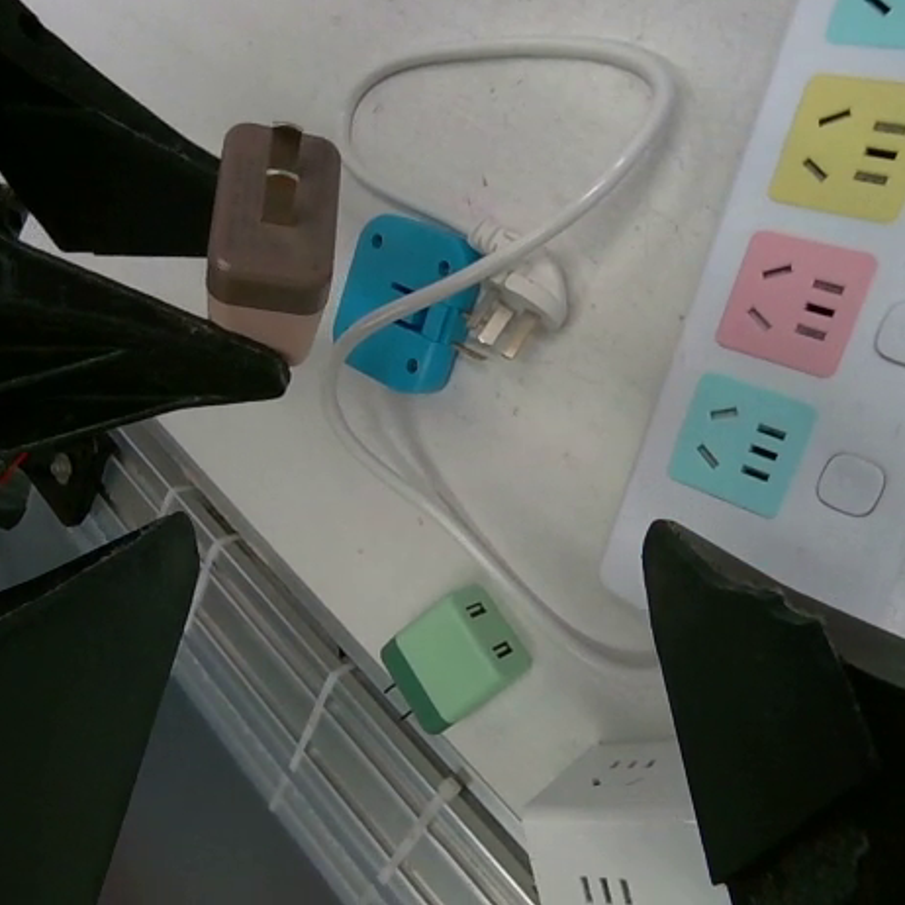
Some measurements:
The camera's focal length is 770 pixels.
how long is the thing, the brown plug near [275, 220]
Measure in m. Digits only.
0.049
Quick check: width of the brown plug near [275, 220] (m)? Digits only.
0.027
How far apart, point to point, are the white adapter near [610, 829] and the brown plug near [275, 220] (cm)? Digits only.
18.8
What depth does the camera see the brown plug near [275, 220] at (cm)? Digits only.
16.6
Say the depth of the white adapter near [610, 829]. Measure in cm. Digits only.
22.0
